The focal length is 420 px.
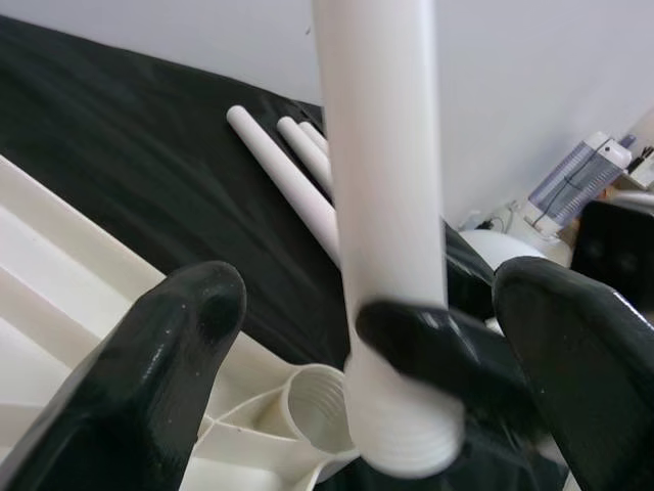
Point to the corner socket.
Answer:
(307, 410)

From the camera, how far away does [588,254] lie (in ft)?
0.581

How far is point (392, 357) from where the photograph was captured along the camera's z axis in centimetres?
12.5

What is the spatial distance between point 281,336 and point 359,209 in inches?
6.71

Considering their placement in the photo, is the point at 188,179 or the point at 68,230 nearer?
the point at 68,230

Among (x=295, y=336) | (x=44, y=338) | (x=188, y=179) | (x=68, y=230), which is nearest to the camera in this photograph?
(x=44, y=338)

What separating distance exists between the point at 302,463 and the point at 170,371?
0.157 meters

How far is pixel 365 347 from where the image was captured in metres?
0.135

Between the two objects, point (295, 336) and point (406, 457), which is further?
point (295, 336)

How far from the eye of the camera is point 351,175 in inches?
4.99

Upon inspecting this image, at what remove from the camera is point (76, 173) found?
29.3 cm

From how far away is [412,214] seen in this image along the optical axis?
0.411 feet

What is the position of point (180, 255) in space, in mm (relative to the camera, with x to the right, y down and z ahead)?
(-106, 7, 287)

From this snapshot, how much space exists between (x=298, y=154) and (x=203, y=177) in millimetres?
154

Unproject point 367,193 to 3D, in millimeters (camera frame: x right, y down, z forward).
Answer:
(10, -15, 125)

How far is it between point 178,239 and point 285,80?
0.448 metres

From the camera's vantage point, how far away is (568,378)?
7.2 cm

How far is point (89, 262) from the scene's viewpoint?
0.722 ft
